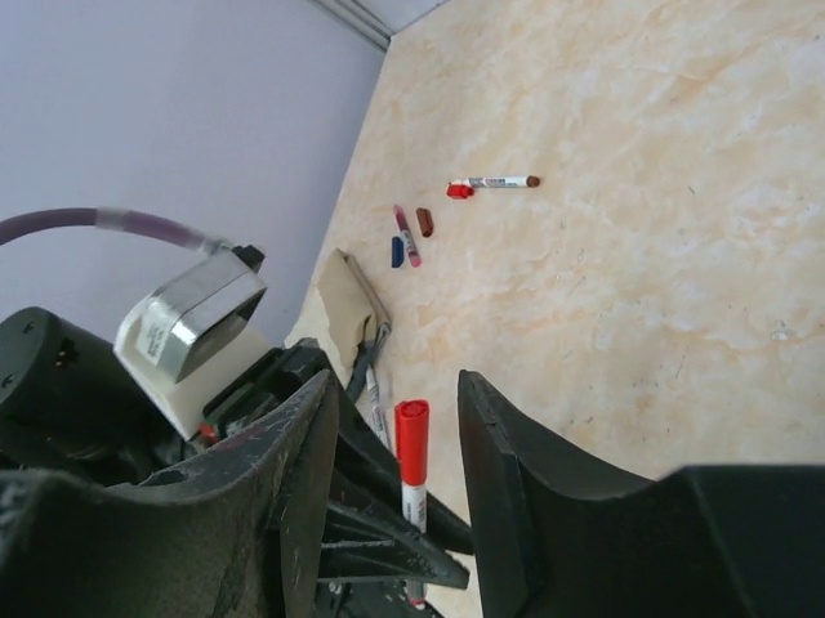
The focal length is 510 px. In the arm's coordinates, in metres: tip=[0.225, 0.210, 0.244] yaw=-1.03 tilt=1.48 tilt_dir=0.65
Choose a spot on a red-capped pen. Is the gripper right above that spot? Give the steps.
Red-capped pen: pixel (410, 412)
Where the gripper would land: (726, 491)
Gap right in the image: about -0.031 m
Gap up in the image: about 0.007 m
Image right, in the arm's axes = (cos(yaw), sin(yaw)) = (cos(-1.03), sin(-1.03)) = (0.515, -0.857)
Image up, in the arm's axes = (-sin(yaw), cos(yaw)) = (0.857, 0.515)
Move = gap right * image right + gap up * image up = -0.031 * (0.515, -0.857) + 0.007 * (0.857, 0.515) = (-0.010, 0.030) m
Target = tip + move = (0.225, 0.210) + (-0.010, 0.030) = (0.215, 0.240) m
Distance to move = sqrt((-0.010)^2 + 0.030^2) = 0.032 m
Lined up (within 0.02 m)? 0.032 >= 0.02, so no
